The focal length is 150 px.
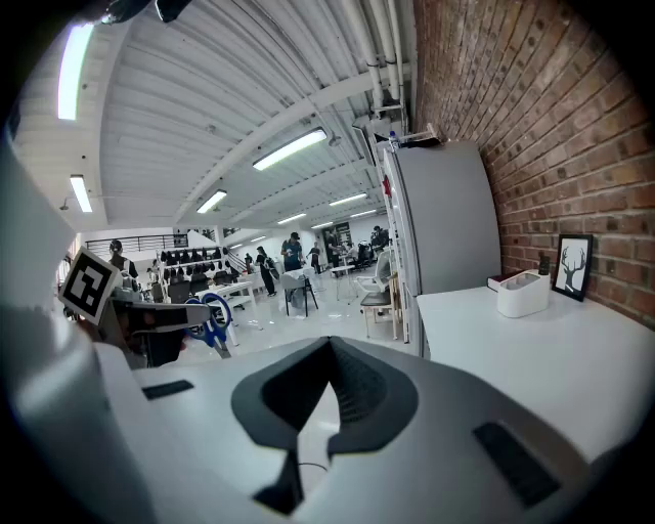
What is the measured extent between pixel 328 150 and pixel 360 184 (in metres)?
1.68

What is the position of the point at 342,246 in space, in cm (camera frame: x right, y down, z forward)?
(34.6, -43.5, 424.6)

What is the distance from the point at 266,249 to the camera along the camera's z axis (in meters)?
4.44

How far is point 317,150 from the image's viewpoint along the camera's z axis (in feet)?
8.60

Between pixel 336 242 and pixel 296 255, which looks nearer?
pixel 296 255

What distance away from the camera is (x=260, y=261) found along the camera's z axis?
4094mm

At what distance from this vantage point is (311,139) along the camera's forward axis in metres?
1.75

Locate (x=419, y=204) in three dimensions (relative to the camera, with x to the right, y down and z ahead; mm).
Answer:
(473, -307, 726)

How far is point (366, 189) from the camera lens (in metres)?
4.16

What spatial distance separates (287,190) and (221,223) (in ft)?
7.55

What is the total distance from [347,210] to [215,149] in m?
3.46

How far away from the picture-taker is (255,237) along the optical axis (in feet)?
14.47

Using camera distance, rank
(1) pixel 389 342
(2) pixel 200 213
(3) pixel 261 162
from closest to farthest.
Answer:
(1) pixel 389 342, (3) pixel 261 162, (2) pixel 200 213

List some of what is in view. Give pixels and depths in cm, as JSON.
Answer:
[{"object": "scissors", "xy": [212, 318], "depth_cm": 17.3}]

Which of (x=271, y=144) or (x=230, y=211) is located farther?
(x=230, y=211)

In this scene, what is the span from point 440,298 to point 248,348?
87.33 inches

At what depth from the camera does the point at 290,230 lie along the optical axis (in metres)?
4.35

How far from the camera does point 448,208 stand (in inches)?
26.43
